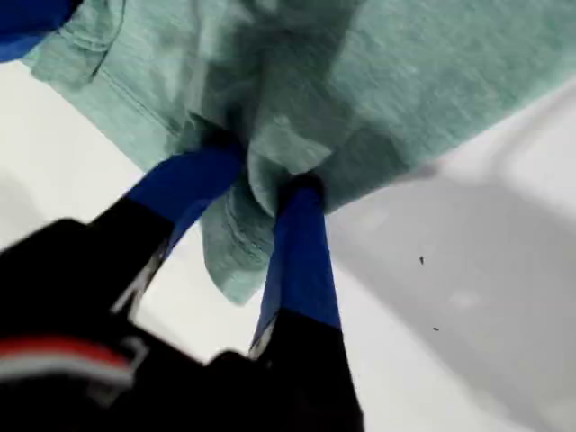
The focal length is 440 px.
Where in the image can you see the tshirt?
(405, 81)

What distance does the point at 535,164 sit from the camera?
0.349 feet

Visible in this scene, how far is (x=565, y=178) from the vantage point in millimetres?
105

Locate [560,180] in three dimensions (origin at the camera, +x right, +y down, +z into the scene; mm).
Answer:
(65, -9, 106)

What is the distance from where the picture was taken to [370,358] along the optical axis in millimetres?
173

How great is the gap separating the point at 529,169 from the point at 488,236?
2.2 centimetres

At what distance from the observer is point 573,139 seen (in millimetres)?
100

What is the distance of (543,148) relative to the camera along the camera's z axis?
10.4 cm

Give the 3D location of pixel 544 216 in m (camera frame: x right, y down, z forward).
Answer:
(0.066, 0.000, 0.113)

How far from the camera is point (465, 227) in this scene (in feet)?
0.403

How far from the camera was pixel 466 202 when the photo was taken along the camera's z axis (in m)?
0.119

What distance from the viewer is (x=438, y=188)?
11.9 cm
